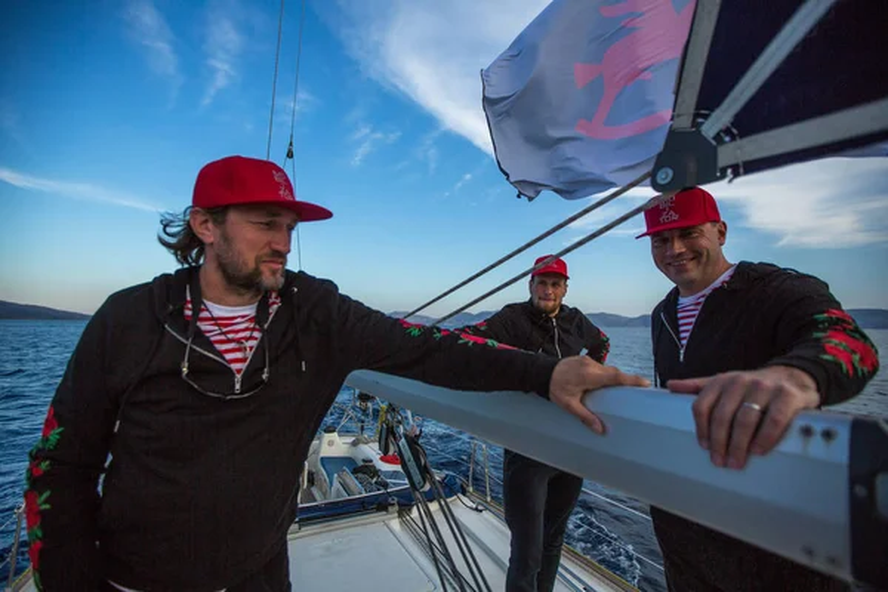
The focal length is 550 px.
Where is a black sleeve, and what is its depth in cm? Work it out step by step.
Pixel: (435, 354)
Endpoints: (335, 324), (548, 381)
Span in the image = √((548 - 335)² + (381 - 324)²) = 220 px
True span ≈ 43.2 cm
Distance from the camera = focal length · true span / span in the image = 550 · 43.2 / 220 = 108.0 cm
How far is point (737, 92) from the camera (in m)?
0.780
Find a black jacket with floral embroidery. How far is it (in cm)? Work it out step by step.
Pixel: (543, 330)
Endpoints: (458, 329), (609, 341)
Span in the image = √((609 - 458)² + (341 - 329)²) = 151 px
True span ≈ 58.6 cm
Distance from the camera = focal length · true span / span in the image = 550 · 58.6 / 151 = 213.4 cm
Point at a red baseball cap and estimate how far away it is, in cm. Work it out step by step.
Pixel: (250, 187)
Endpoints: (197, 175), (332, 212)
Span in the image = √((332 - 197)² + (212 - 175)²) = 140 px
True span ≈ 29.3 cm
Distance from the camera = focal length · true span / span in the image = 550 · 29.3 / 140 = 115.1 cm
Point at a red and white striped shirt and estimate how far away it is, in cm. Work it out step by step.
Pixel: (233, 329)
Endpoints: (185, 318), (261, 333)
Span in the image = √((261 - 185)² + (333 - 318)²) = 77 px
True span ≈ 15.7 cm
Distance from the camera = focal length · true span / span in the image = 550 · 15.7 / 77 = 112.1 cm
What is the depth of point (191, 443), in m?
1.032
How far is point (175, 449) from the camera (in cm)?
102.8
